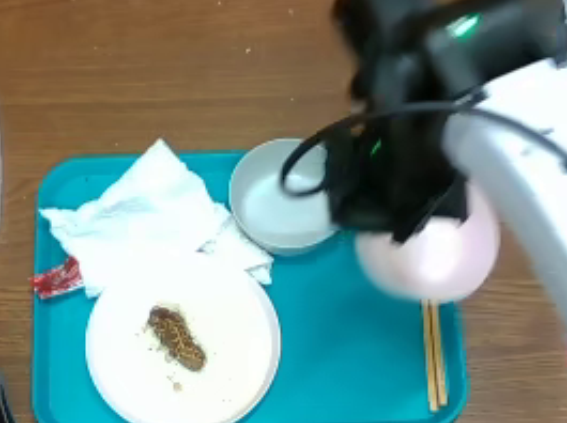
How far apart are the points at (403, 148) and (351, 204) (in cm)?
6.8
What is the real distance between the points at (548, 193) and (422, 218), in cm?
21.2
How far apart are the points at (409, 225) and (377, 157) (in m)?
0.069
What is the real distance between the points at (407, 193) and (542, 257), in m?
0.154
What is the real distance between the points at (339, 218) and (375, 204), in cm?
2.7
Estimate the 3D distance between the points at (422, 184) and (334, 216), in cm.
6.7
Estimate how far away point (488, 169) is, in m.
0.525
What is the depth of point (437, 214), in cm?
67.5
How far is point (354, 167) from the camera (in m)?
0.678
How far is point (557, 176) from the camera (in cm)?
48.3
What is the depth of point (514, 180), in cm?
50.6
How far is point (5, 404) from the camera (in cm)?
75.6
